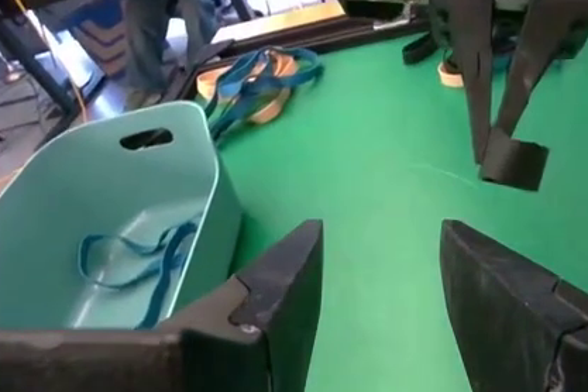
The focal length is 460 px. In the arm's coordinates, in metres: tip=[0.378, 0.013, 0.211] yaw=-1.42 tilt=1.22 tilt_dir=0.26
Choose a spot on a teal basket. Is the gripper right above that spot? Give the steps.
Teal basket: pixel (93, 188)
Going straight down, the gripper lands: below the image
Error right in the image ≈ -0.326 m
Error up in the image ≈ 0.260 m
Image right, in the arm's axes = (cos(yaw), sin(yaw)) = (cos(-1.42), sin(-1.42)) = (0.150, -0.989)
Image up, in the arm's axes = (-sin(yaw), cos(yaw)) = (0.989, 0.150)
Move = error right × image right + error up × image up = -0.326 × (0.150, -0.989) + 0.260 × (0.989, 0.150) = (0.208, 0.361) m
New position = tip + move = (0.378, 0.013) + (0.208, 0.361) = (0.586, 0.374) m
Length of the move = √(0.208² + 0.361²) = 0.417 m
Lined up (within 0.02 m)? 0.417 ≥ 0.02, so no
